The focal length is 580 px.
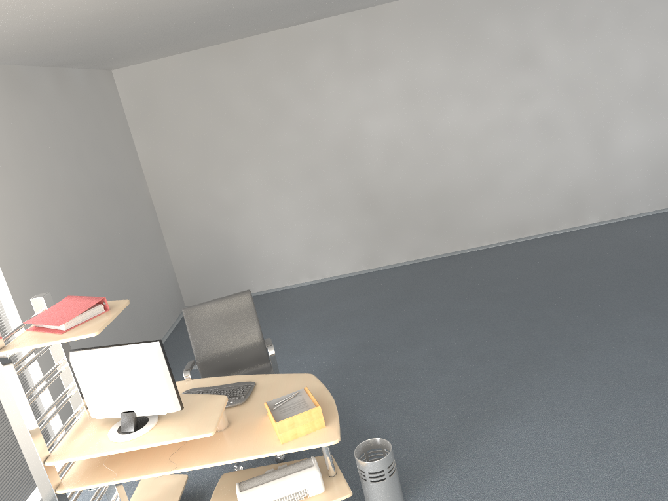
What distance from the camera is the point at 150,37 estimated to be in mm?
4936

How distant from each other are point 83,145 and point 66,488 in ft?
12.3

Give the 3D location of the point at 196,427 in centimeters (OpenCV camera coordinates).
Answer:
(-65, 83, 273)

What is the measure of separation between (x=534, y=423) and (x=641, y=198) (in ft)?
14.4

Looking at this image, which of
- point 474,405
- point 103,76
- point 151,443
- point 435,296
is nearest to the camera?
point 151,443

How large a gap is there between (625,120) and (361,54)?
3.11 meters

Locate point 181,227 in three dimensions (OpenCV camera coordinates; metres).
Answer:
(-1.87, -0.28, 7.14)

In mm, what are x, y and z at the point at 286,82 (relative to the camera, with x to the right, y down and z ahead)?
(-542, -1921, 6628)

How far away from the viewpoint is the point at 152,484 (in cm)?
368

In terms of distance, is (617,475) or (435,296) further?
(435,296)

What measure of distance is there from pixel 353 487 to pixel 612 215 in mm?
5100

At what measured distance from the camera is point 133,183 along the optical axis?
260 inches

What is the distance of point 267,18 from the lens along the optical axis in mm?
5387

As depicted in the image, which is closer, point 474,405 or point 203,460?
point 203,460

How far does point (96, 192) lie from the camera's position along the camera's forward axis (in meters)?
5.67

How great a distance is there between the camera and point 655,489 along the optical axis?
9.57 ft

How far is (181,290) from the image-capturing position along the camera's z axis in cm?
736

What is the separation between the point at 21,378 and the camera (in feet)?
13.5

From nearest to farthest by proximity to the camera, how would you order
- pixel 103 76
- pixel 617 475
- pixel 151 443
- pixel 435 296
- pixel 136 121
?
pixel 151 443 < pixel 617 475 < pixel 435 296 < pixel 103 76 < pixel 136 121

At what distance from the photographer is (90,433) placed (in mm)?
2906

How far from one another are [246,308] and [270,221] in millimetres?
3144

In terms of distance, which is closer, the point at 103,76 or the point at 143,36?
the point at 143,36

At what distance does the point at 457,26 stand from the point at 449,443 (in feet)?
15.3
